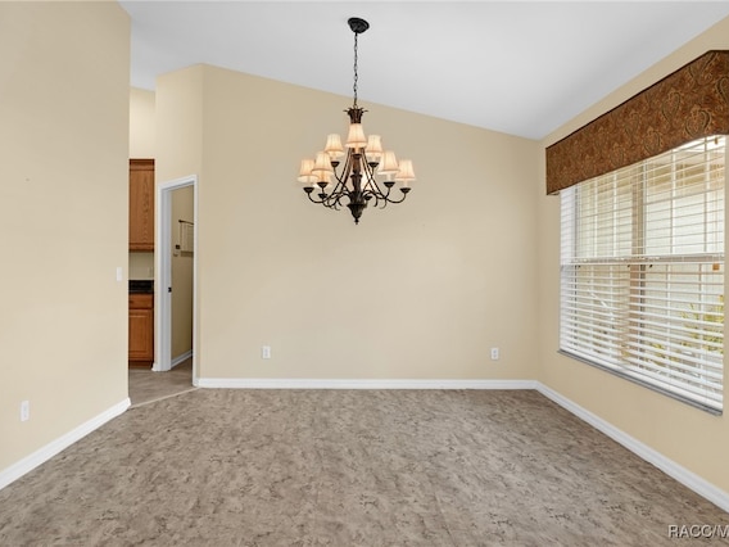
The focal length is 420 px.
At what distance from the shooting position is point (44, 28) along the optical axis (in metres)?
2.68

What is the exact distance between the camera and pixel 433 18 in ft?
9.37

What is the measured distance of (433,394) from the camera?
4.22 metres

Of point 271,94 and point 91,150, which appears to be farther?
point 271,94

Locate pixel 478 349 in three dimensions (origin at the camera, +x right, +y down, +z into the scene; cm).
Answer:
(119, 80, 448)

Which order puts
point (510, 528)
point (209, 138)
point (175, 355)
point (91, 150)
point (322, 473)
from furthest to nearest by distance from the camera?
point (175, 355)
point (209, 138)
point (91, 150)
point (322, 473)
point (510, 528)

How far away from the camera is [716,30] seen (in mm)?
2313

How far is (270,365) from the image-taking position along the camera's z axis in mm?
4380

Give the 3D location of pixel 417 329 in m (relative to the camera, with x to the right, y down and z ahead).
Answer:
(0.55, 0.58, 4.45)

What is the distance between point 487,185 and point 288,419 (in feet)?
9.94

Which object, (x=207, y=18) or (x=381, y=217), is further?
(x=381, y=217)

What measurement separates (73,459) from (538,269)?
430 cm

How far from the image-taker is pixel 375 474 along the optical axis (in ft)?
8.44

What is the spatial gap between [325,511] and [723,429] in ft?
6.98

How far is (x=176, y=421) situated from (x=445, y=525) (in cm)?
233

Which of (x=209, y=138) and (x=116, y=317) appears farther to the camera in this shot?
(x=209, y=138)

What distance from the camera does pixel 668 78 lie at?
254 centimetres

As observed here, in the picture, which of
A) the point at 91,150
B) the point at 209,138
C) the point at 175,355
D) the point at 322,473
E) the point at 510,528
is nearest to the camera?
the point at 510,528

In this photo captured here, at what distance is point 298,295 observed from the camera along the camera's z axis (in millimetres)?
4404

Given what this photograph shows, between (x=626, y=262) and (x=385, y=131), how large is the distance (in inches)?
101

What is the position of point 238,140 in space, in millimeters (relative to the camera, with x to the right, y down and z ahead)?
(-1325, -1390, 4390)

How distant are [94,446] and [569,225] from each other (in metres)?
4.25

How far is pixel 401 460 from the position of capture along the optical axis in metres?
2.77
